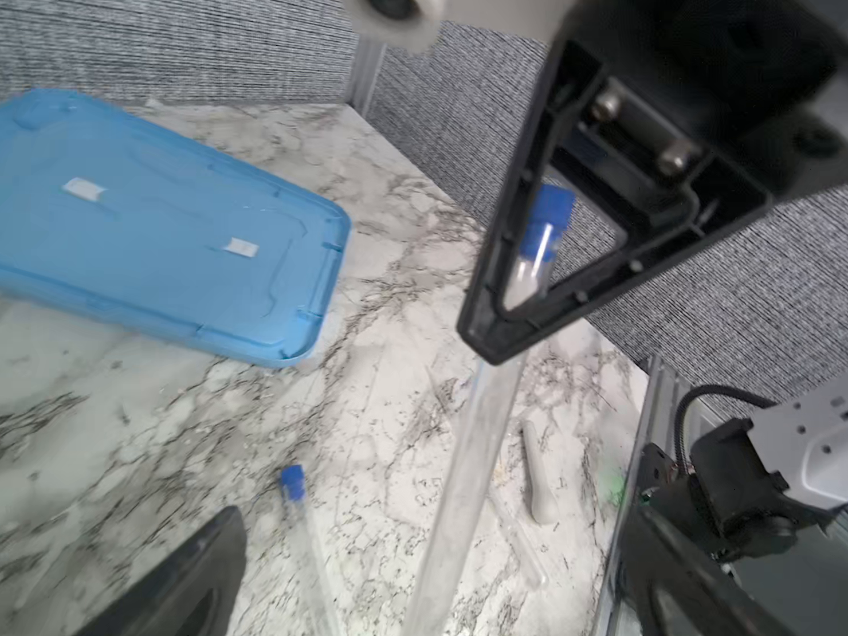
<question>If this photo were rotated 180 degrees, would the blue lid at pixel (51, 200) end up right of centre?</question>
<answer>Yes.</answer>
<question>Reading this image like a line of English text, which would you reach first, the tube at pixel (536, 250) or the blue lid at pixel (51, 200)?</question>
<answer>The blue lid.</answer>
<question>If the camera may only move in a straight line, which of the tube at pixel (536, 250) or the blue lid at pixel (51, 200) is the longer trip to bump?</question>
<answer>The blue lid.</answer>
